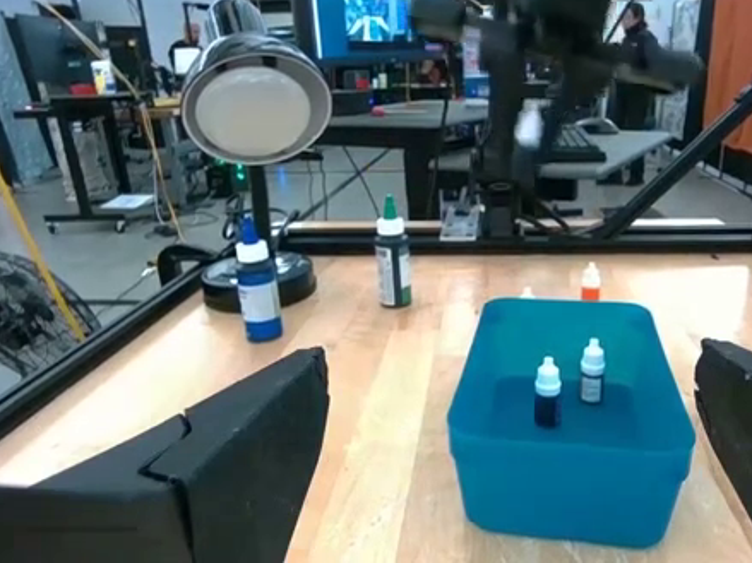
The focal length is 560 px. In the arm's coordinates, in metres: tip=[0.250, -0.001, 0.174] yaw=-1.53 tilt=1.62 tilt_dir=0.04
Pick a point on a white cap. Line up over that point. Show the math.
White cap: at (549, 384)
Going straight down, the gripper lands: below the image
Offset right in the image: about 0.051 m
Offset up in the image: about 0.245 m
Image right, in the arm's axes = (cos(yaw), sin(yaw)) = (cos(-1.53), sin(-1.53)) = (0.041, -0.999)
Image up, in the arm's axes = (-sin(yaw), cos(yaw)) = (0.999, 0.041)
Move = offset right * image right + offset up * image up = 0.051 * (0.041, -0.999) + 0.245 * (0.999, 0.041) = (0.247, -0.041) m
Goal = tip + move = (0.250, -0.001) + (0.247, -0.041) = (0.497, -0.042) m
Distance to move = sqrt(0.247^2 + (-0.041)^2) = 0.250 m
Already lined up (within 0.02 m)? 0.250 >= 0.02, so no
